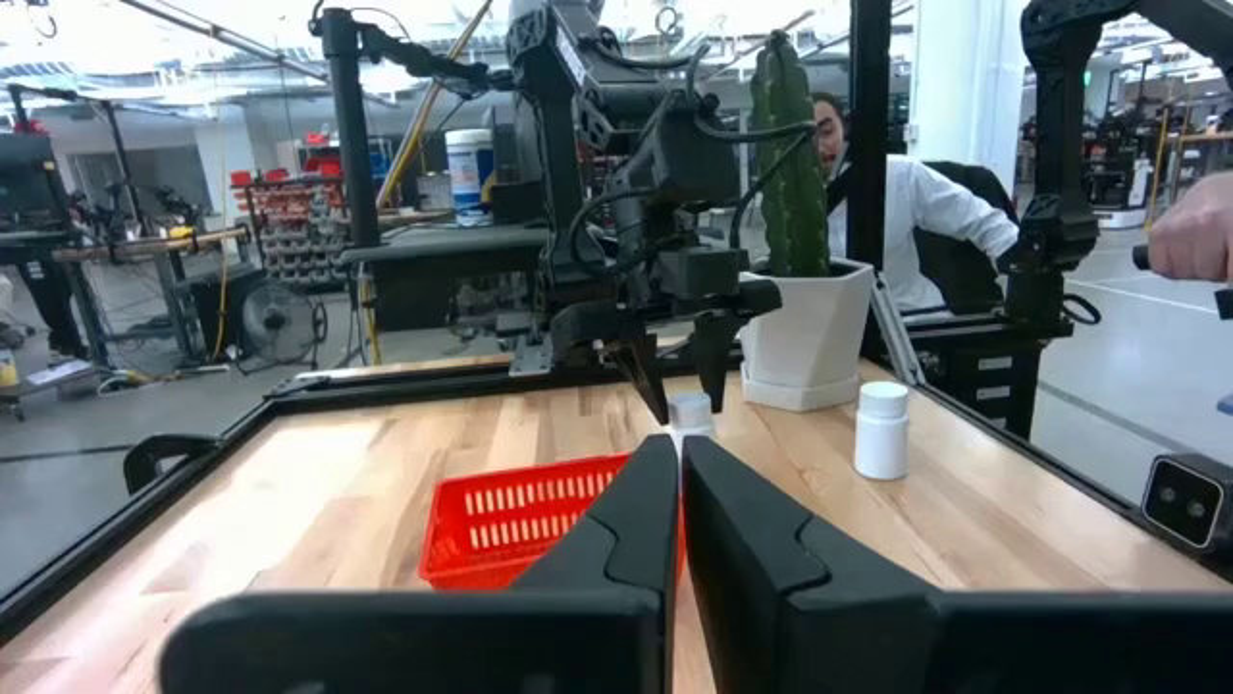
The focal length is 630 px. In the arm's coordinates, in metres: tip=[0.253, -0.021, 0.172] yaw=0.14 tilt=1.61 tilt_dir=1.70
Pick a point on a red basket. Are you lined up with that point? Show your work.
Red basket: at (503, 513)
Where the gripper would land if it went straight down: below the picture
Gap right in the picture ≈ -0.099 m
Gap up in the picture ≈ 0.261 m
Picture right, in the arm's axes = (cos(yaw), sin(yaw)) = (cos(0.14), sin(0.14)) = (0.990, 0.140)
Picture up, in the arm's axes = (-sin(yaw), cos(yaw)) = (-0.140, 0.990)
Move = gap right × picture right + gap up × picture up = -0.099 × (0.990, 0.140) + 0.261 × (-0.140, 0.990) = (-0.135, 0.245) m
New position = tip + move = (0.253, -0.021) + (-0.135, 0.245) = (0.118, 0.224) m
Length of the move = √((-0.135)² + 0.245²) = 0.280 m
Lined up (within 0.02 m)? 0.280 ≥ 0.02, so no
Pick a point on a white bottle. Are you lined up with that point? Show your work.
White bottle: at (883, 396)
Where the gripper would land if it went straight down: below the picture
Gap right in the picture ≈ 0.182 m
Gap up in the picture ≈ 0.348 m
Picture right, in the arm's axes = (cos(yaw), sin(yaw)) = (cos(0.14), sin(0.14)) = (0.990, 0.140)
Picture up, in the arm's axes = (-sin(yaw), cos(yaw)) = (-0.140, 0.990)
Move = gap right × picture right + gap up × picture up = 0.182 × (0.990, 0.140) + 0.348 × (-0.140, 0.990) = (0.131, 0.370) m
New position = tip + move = (0.253, -0.021) + (0.131, 0.370) = (0.384, 0.349) m
Length of the move = √(0.131² + 0.370²) = 0.393 m
Lined up (within 0.02 m)? 0.393 ≥ 0.02, so no
